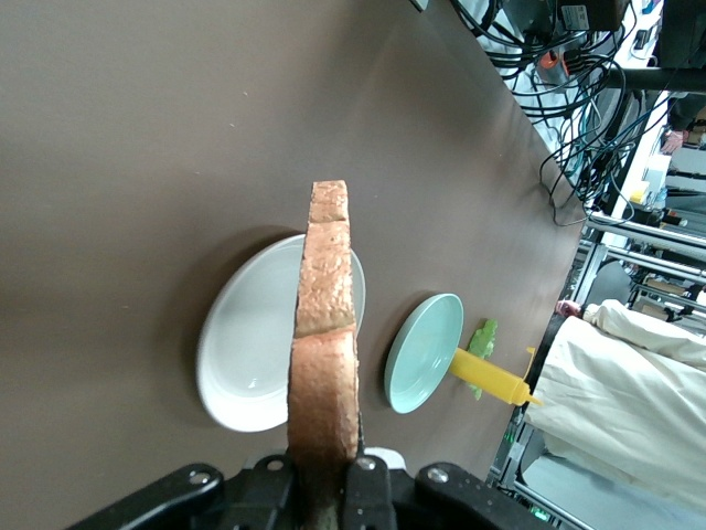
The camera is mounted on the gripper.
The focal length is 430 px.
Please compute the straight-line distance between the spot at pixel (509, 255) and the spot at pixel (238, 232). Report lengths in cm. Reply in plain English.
approx 66.0 centimeters
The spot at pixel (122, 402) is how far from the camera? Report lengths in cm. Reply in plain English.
Roughly 31.6 centimeters from the viewpoint.
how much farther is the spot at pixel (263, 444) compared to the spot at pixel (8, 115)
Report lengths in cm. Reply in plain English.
Something like 24.1 centimeters.
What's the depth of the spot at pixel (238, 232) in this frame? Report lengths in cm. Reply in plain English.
I'd estimate 34.4 centimeters.
